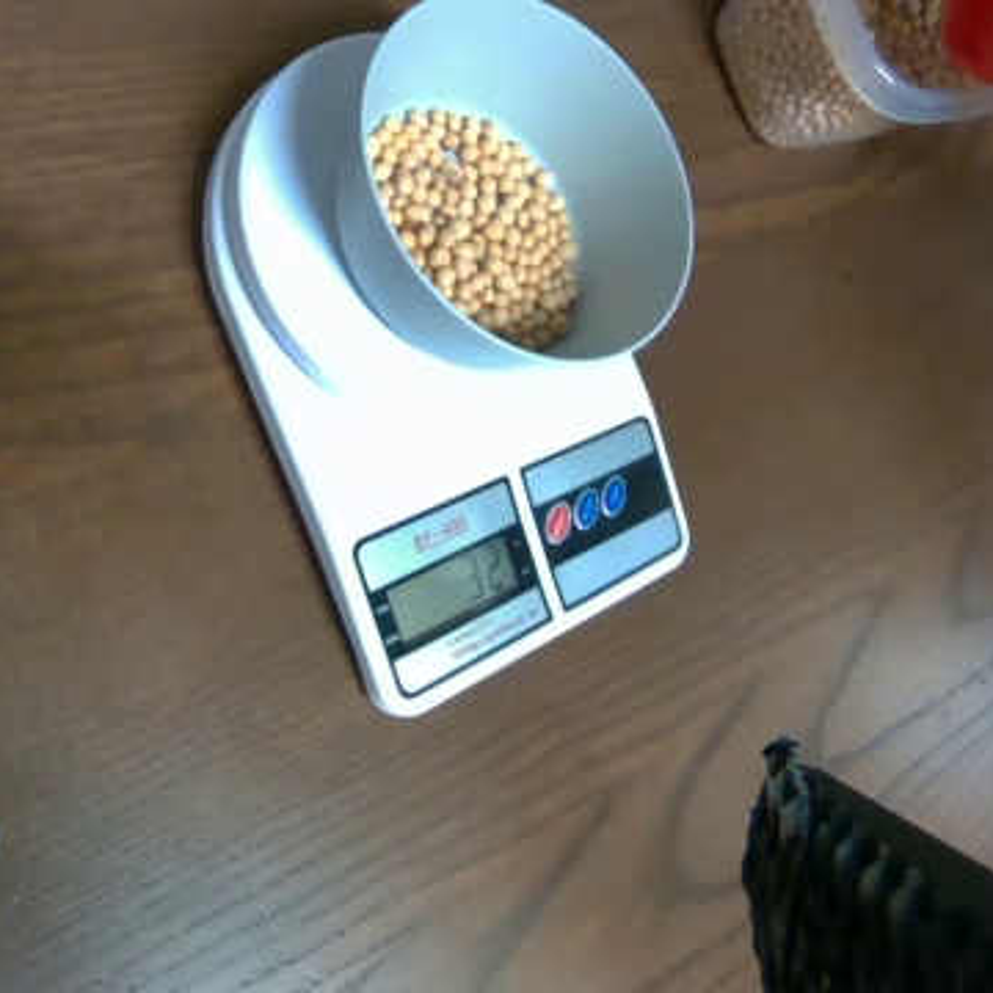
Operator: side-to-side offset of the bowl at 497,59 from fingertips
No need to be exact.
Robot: right: 4 centimetres
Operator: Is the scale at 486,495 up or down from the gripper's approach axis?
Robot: down
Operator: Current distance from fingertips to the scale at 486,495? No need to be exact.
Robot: approximately 23 centimetres
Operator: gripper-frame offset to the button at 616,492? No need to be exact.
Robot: right: 9 centimetres, down: 8 centimetres, forward: 24 centimetres
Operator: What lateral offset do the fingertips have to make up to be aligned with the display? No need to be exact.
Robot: right: 3 centimetres
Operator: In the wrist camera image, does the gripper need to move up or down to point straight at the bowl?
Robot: up
